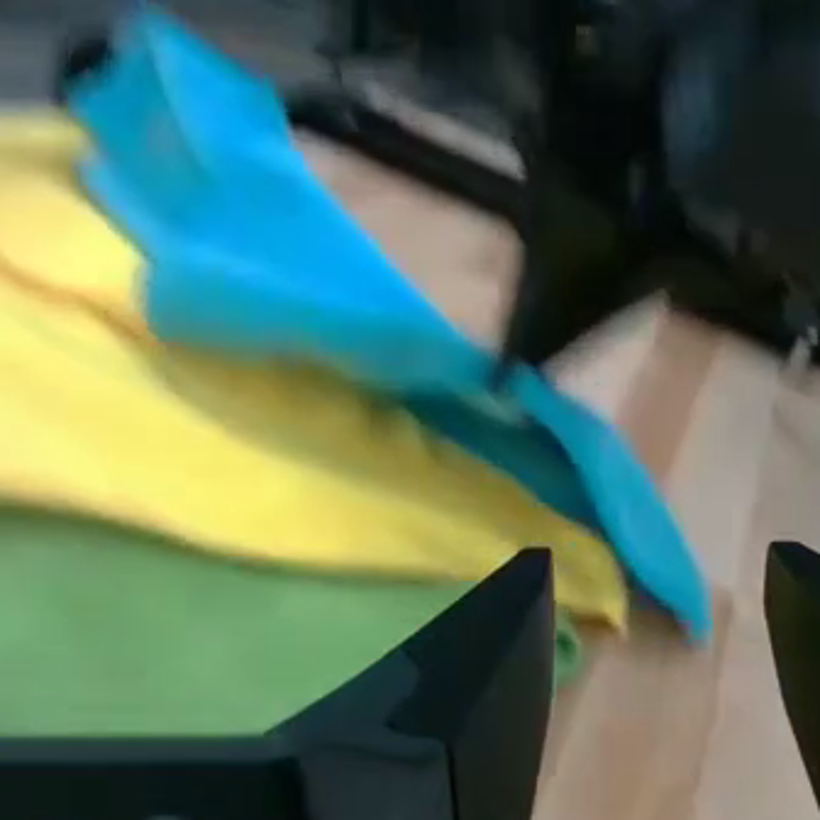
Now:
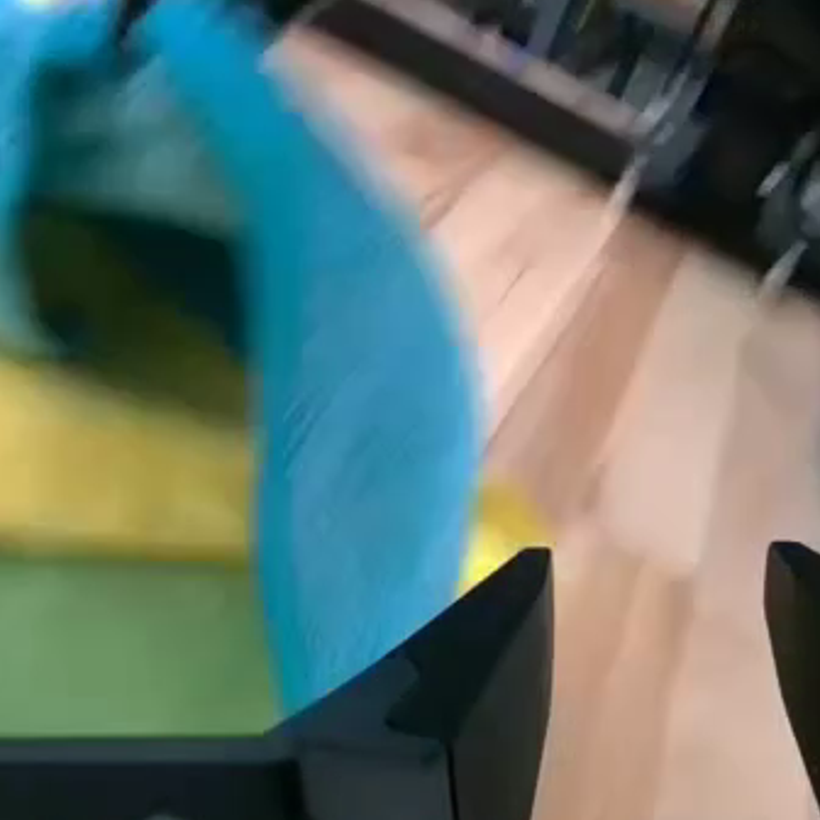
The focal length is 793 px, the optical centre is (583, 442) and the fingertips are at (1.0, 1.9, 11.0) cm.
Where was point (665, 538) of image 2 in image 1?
[708, 568]
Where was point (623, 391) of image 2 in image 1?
[674, 456]
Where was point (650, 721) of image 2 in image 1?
[699, 715]
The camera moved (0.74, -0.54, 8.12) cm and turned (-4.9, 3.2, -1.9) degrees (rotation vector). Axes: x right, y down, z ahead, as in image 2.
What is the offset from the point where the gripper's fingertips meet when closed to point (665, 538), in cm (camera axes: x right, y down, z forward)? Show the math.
Match in image 1: (708, 568)
Lens distortion: small
With the camera's turn undone = (708, 568) rotated by (4.9, -3.2, 1.9) degrees = (659, 502)
Parallax in y = 502 - 538 = -36 px
Pixels from centre = 502 - 442 = 60 px
Depth = (focal length × move down - pixels from centre × move ahead) / parallax = (793 × (-0.54) - 60 × 8.12) / (-36) = (-428.22 - 487.2) / (-36) = -915.42 / (-36) = 25.4 cm
Right of the camera = (x - centre x) × depth / focal length = (665 - 583) × 25.4 / 793 = 2.6 cm
Down from the camera = (y - centre y) × depth / focal length = (538 - 442) × 25.4 / 793 = 3.1 cm
From the fingertips = (right, down, depth) - fingertips = (2.6, 3.1, 25.4) - (1.0, 1.9, 11.0) = (1.6, 1.2, 14.4) cm
Between the fingers? no
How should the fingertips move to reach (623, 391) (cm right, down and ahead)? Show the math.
Match in image 1: (674, 456)
Lens distortion: small
With the camera's turn undone = (674, 456) rotated by (4.9, -3.2, 1.9) degrees = (630, 390)
Parallax in x = 630 - 623 = 7 px, too small to triangulate
Estimated depth ≈ 32.2 cm
Right of the camera = (x - centre x) × depth / focal length = (623 - 583) × 32.2 / 793 = 1.6 cm
Down from the camera = (y - centre y) × depth / focal length = (391 - 442) × 32.2 / 793 = -2.1 cm
From the fingertips = (right, down, depth) - fingertips = (1.6, -2.1, 32.2) - (1.0, 1.9, 11.0) = (0.6, -4.0, 21.2) cm
Between the fingers? no
